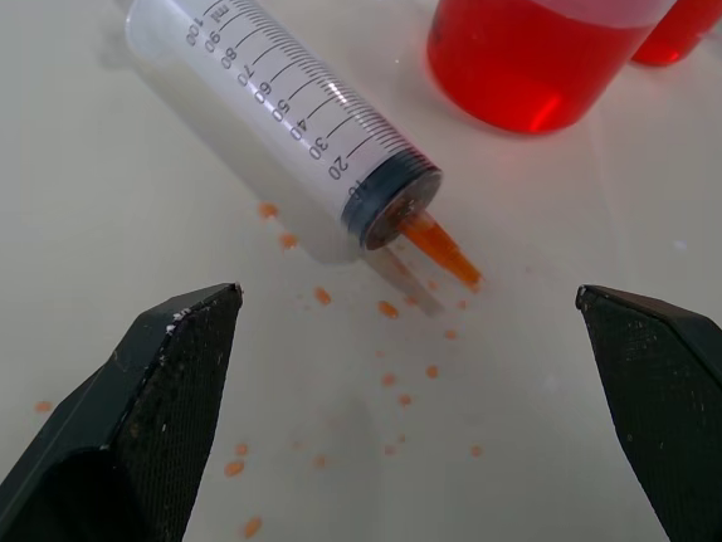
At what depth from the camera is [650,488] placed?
0.251ft

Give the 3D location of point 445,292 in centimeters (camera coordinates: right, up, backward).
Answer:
(2.9, -0.7, -16.8)

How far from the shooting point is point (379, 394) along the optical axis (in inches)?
5.69

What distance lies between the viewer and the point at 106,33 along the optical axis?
0.643ft

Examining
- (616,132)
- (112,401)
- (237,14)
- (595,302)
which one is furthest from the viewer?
(616,132)

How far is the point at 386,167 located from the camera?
0.153 m

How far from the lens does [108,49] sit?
7.58 inches

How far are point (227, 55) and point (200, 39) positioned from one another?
0.014 metres

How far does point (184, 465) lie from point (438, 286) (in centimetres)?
11.2

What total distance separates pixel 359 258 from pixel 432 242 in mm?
25

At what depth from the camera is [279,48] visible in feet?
0.553

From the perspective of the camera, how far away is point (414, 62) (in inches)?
9.06

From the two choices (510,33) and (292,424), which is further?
(510,33)

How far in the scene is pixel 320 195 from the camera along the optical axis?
16.5 centimetres

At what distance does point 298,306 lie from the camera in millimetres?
155

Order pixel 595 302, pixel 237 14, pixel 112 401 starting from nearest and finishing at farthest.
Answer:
pixel 112 401
pixel 595 302
pixel 237 14

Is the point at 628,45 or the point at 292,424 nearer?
the point at 292,424

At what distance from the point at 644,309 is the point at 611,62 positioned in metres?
0.152

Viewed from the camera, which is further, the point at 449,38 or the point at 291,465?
the point at 449,38

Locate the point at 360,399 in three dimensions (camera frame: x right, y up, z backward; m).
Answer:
(0.000, -0.037, -0.142)

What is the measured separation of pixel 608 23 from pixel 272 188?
5.29 inches

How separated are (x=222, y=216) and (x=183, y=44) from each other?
71 mm

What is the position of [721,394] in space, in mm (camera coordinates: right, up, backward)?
(46, -16, -62)
